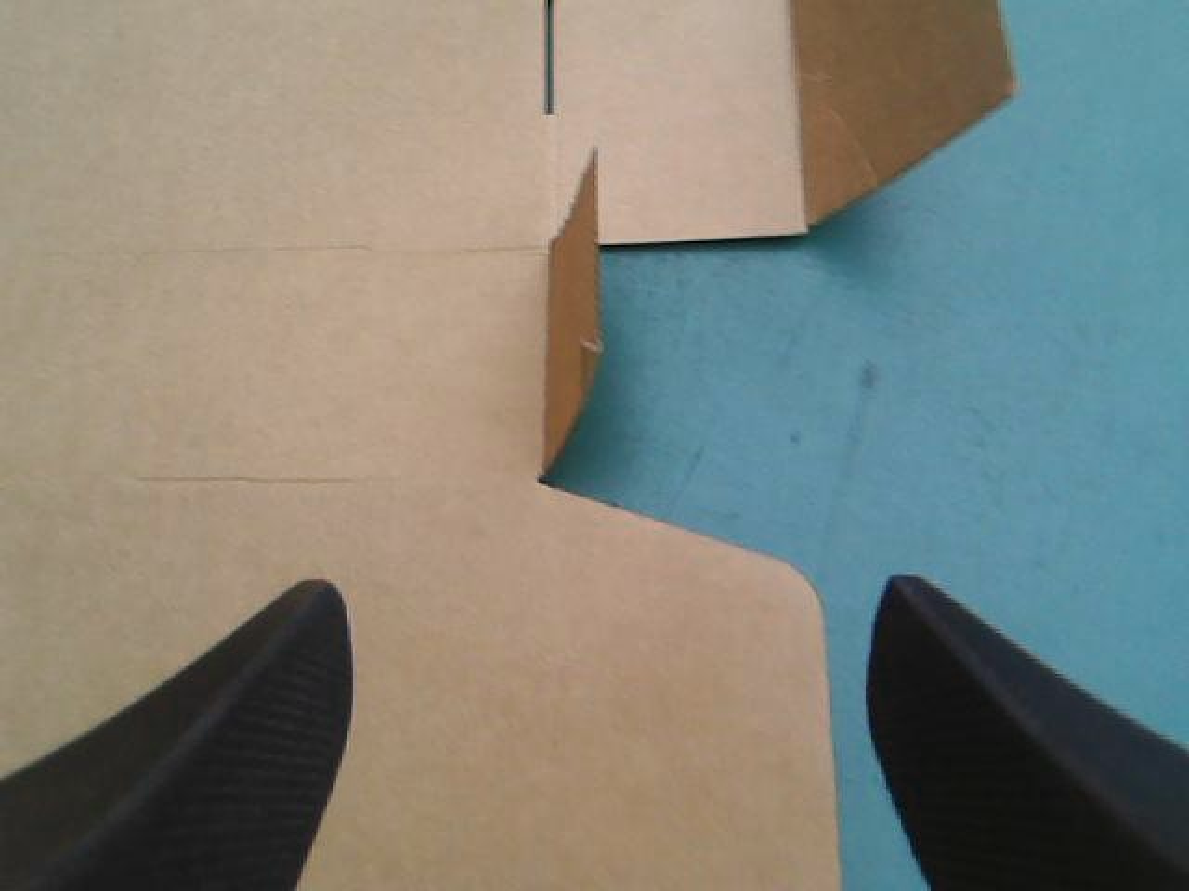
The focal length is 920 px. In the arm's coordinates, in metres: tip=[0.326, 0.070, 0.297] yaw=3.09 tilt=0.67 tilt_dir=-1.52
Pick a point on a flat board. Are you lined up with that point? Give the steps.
Flat board: pixel (372, 632)
Where the gripper would land if it went straight down: (639, 676)
Error right in the picture ≈ -0.097 m
Error up in the picture ≈ 0.014 m
Picture right, in the arm's axes = (cos(yaw), sin(yaw)) = (cos(3.09), sin(3.09)) = (-0.999, 0.052)
Picture up, in the arm's axes = (-sin(yaw), cos(yaw)) = (-0.052, -0.999)
Move = error right × picture right + error up × picture up = -0.097 × (-0.999, 0.052) + 0.014 × (-0.052, -0.999) = (0.096, -0.019) m
Goal = tip + move = (0.326, 0.070) + (0.096, -0.019) = (0.422, 0.051) m
Distance to move = √(0.096² + (-0.019)²) = 0.098 m
Lined up (within 0.02 m)? 0.098 ≥ 0.02, so no
